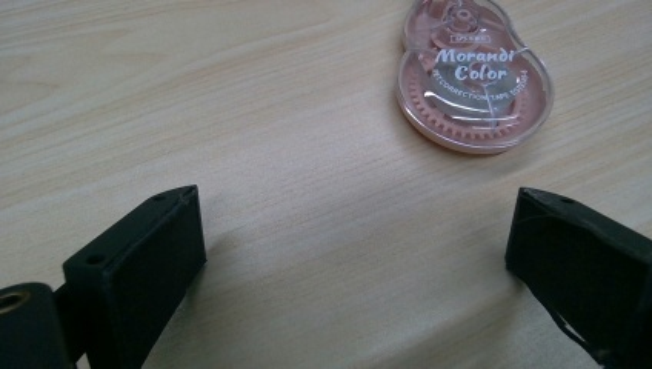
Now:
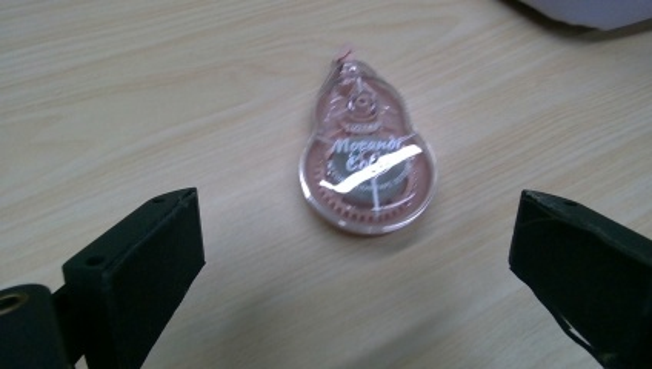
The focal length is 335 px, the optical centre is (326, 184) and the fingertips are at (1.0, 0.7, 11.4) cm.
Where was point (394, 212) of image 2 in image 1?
[502, 133]
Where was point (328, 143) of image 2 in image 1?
[422, 62]
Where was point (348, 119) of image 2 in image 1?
[445, 35]
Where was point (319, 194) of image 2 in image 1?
[417, 110]
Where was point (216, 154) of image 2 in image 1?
[297, 70]
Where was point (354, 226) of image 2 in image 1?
[459, 145]
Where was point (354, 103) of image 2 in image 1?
[454, 17]
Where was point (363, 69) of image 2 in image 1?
out of view
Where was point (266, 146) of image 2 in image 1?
[351, 66]
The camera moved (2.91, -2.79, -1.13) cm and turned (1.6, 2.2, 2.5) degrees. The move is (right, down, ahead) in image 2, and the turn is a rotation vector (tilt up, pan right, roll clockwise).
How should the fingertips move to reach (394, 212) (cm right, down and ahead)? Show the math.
Same point in image 1: (502, 133)
Lens distortion: small
Without the rotation = (502, 133) rotated by (-1.6, -2.2, -2.5) degrees = (483, 136)
Parallax in x = 483 - 394 = 89 px
Pixels from centre = 483 - 326 = 157 px
Depth = (focal length * move right - pixels from centre * move ahead) / parallax = (335 * 2.91 - 157 * (-1.13)) / 89 = (974.85 - (-177.41)) / 89 = 1152.26 / 89 = 12.9 cm
Right of the camera = (x - centre x) * depth / focal length = (394 - 326) * 12.9 / 335 = 2.6 cm
Down from the camera = (y - centre y) * depth / focal length = (212 - 184) * 12.9 / 335 = 1.1 cm
From the fingertips = (right, down, depth) - fingertips = (2.6, 1.1, 12.9) - (1.0, 0.7, 11.4) = (1.6, 0.4, 1.5) cm
Between the fingers? maybe
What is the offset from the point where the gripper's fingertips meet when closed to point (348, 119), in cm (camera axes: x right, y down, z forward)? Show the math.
Same point in image 1: (445, 35)
Lens distortion: small
Without the rotation = (445, 35) rotated by (-1.6, -2.2, -2.5) degrees = (423, 43)
Parallax in y = 43 - 119 = -76 px
Pixels from centre = 43 - 184 = -141 px
Depth = (focal length * move down - pixels from centre * move ahead) / parallax = (335 * (-2.79) - (-141) * (-1.13)) / (-76) = (-934.65 - 159.33) / (-76) = -1093.98 / (-76) = 14.4 cm
Right of the camera = (x - centre x) * depth / focal length = (348 - 326) * 14.4 / 335 = 0.9 cm
Down from the camera = (y - centre y) * depth / focal length = (119 - 184) * 14.4 / 335 = -2.8 cm
From the fingertips = (right, down, depth) - fingertips = (0.9, -2.8, 14.4) - (1.0, 0.7, 11.4) = (-0.1, -3.5, 3.0) cm
Between the fingers? no
